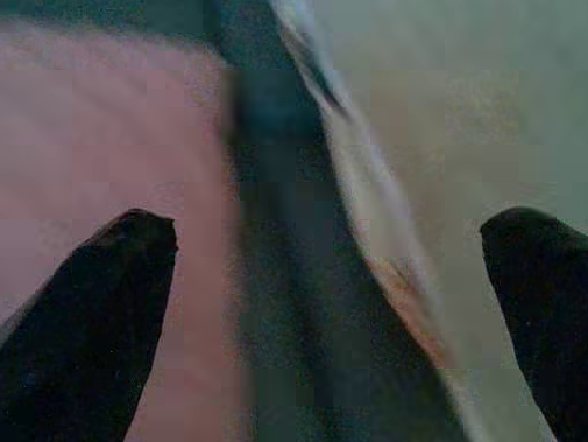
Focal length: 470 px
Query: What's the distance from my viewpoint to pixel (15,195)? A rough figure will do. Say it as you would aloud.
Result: twenty centimetres
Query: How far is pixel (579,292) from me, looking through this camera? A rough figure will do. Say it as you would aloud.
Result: seven centimetres
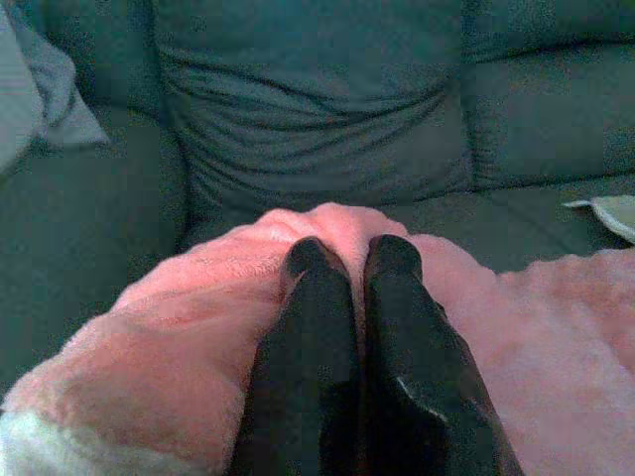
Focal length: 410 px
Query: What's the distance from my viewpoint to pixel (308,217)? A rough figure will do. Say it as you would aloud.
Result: twelve centimetres
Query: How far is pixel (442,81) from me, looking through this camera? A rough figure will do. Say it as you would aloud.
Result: sixty-five centimetres
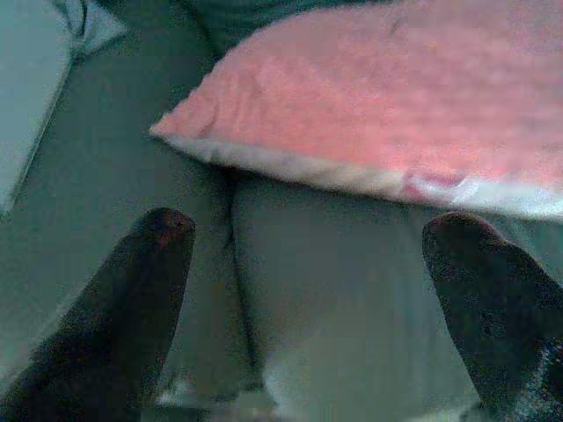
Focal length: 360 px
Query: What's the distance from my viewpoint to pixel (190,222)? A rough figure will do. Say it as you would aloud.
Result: ten centimetres
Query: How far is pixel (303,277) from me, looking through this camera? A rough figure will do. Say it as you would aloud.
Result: twenty-eight centimetres
